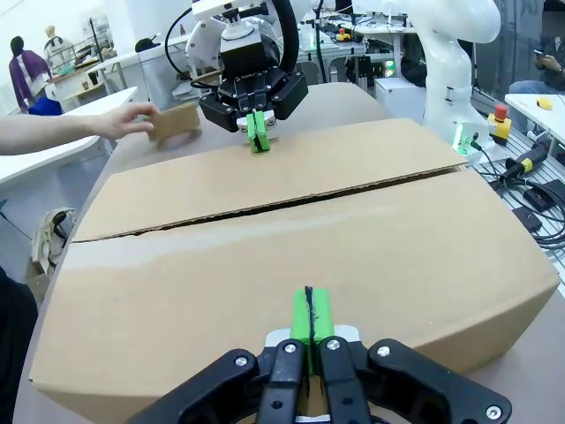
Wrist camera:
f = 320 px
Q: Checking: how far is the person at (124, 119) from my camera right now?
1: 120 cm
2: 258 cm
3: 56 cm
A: 3: 56 cm
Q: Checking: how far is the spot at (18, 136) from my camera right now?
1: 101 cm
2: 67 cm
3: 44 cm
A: 3: 44 cm
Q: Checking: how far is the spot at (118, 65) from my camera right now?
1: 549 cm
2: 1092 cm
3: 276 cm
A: 3: 276 cm
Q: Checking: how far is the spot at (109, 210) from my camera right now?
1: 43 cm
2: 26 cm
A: 2: 26 cm
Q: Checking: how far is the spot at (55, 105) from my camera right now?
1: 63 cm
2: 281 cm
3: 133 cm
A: 2: 281 cm
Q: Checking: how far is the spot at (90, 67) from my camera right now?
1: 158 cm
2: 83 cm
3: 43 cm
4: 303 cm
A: 4: 303 cm
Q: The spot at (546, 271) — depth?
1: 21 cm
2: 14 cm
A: 2: 14 cm
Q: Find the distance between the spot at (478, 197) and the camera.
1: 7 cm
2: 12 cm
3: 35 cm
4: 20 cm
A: 4: 20 cm
